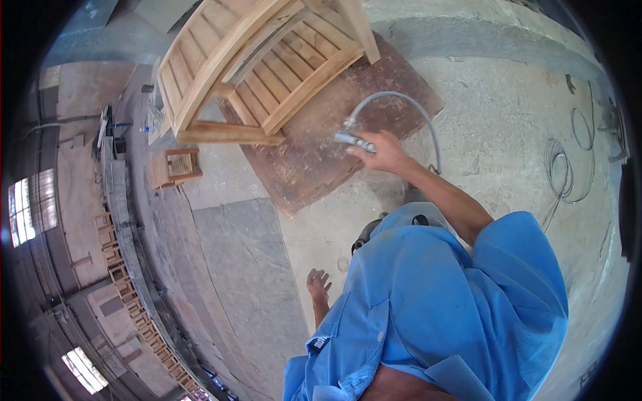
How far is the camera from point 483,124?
883mm

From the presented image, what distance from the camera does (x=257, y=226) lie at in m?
1.707

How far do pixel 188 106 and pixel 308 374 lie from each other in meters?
0.504

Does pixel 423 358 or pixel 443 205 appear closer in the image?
pixel 423 358

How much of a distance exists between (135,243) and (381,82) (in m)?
4.501

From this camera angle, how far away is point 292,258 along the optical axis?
5.401 feet

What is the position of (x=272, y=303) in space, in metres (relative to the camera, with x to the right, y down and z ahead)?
(-0.479, 0.936, 1.869)

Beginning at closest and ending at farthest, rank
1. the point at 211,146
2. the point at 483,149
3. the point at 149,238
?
the point at 483,149
the point at 211,146
the point at 149,238

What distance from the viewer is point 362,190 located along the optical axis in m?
1.311

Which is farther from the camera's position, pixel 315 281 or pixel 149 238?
pixel 149 238

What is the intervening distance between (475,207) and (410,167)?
0.499ft

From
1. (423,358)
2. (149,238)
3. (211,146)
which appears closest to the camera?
(423,358)

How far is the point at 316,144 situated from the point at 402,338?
64.6 cm

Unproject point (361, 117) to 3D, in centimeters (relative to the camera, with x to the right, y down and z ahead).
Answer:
(13.4, -30.1, 61.4)

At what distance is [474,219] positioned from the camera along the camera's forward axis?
300 millimetres

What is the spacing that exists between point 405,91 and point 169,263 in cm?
382.5

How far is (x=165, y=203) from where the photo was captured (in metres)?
2.403

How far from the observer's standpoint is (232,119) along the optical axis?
809mm

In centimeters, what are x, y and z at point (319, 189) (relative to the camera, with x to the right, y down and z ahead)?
(-0.4, -7.3, 73.2)

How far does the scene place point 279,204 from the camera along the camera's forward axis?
808mm

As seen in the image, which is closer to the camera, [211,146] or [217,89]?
[217,89]

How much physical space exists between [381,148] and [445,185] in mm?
142

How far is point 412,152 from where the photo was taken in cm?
113.5
